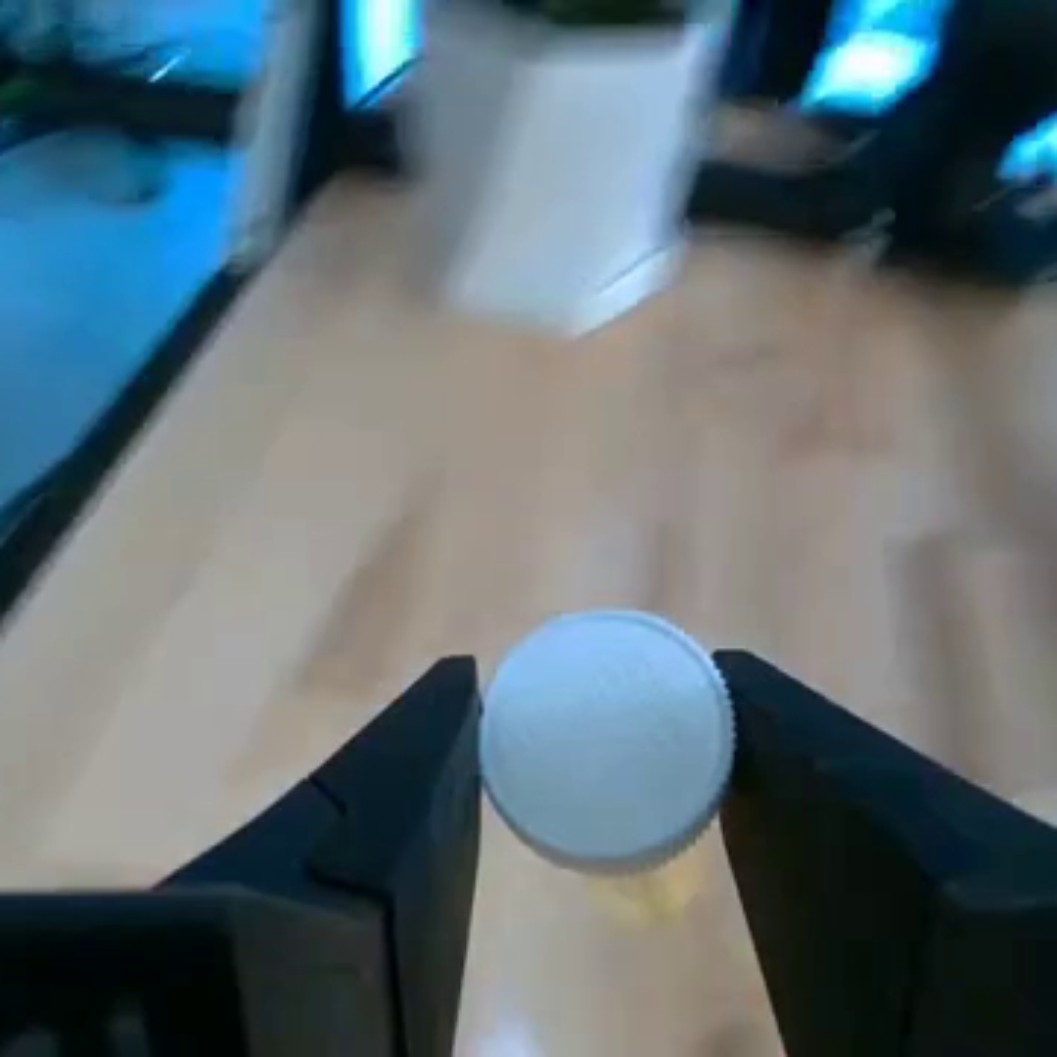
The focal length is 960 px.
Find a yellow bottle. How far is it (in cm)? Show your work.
Pixel: (612, 741)
Opposite edges: (497, 664), (717, 816)
Size in pixels = sqrt((717 - 497)^2 + (816 - 664)^2) = 267 px
True size ≈ 2.7 cm
Depth = focal length * true size / size in pixels = 960 * 2.7 / 267 = 9.7 cm
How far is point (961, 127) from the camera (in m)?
0.488
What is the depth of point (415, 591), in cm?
34.6
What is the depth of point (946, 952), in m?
0.057
